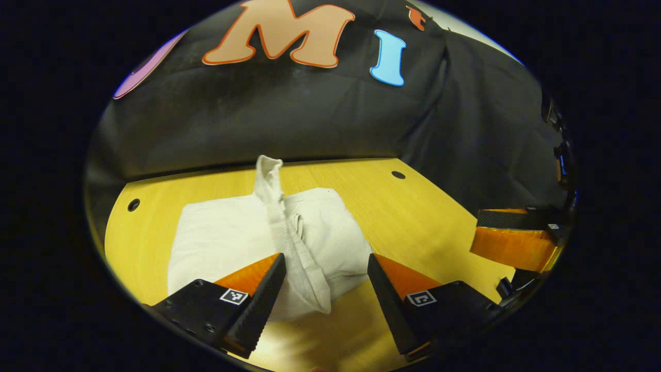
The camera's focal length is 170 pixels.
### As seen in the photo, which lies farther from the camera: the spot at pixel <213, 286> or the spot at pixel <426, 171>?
spot at pixel <426, 171>

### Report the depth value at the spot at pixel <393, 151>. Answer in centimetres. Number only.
58.3

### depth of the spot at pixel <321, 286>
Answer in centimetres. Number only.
15.9

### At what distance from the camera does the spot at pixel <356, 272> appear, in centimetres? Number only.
19.2

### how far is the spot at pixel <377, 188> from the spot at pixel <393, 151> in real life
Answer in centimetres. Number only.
23.9

